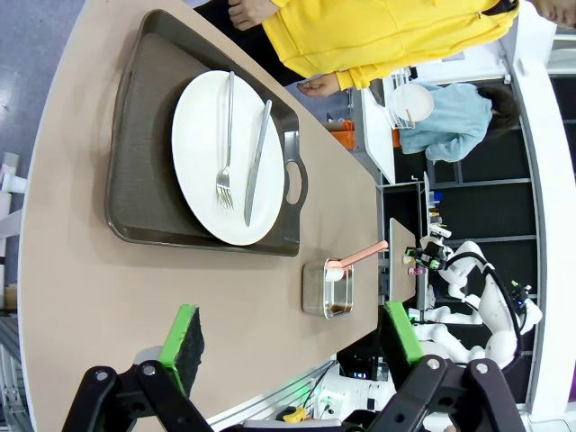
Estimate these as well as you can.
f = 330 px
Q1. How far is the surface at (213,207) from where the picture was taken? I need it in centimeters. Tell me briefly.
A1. The camera is 42.2 cm from the surface at (213,207).

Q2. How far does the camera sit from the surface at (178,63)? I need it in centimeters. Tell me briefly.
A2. The camera is 39.0 cm from the surface at (178,63).

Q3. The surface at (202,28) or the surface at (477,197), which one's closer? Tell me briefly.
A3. The closer one is the surface at (202,28).

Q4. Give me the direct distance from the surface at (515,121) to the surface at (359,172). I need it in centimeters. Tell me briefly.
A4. 135.5 cm

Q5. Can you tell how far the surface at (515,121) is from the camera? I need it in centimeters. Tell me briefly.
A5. It's roughly 160.9 cm from the lens.

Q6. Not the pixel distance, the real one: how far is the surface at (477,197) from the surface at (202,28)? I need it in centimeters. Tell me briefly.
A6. About 470.8 cm, straight-line.

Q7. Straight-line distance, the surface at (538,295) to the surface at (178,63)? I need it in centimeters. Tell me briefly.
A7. Estimated: 468.2 cm.

